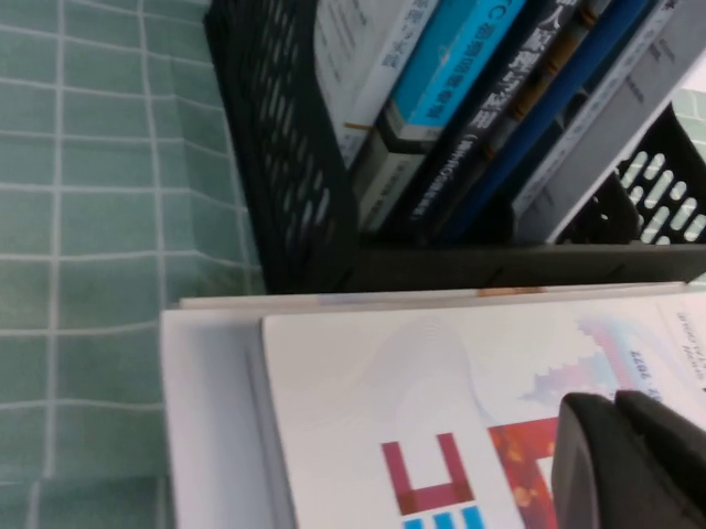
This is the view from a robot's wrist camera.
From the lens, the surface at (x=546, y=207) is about 32.8 cm away.
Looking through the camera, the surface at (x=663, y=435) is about 9.7 cm away.
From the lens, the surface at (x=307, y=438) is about 23.1 cm away.
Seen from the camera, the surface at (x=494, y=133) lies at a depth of 28.9 cm.
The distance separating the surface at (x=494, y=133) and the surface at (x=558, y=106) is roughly 3.0 cm.
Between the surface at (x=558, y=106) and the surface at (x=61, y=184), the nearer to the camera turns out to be the surface at (x=558, y=106).
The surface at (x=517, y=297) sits 31.5 cm from the camera.
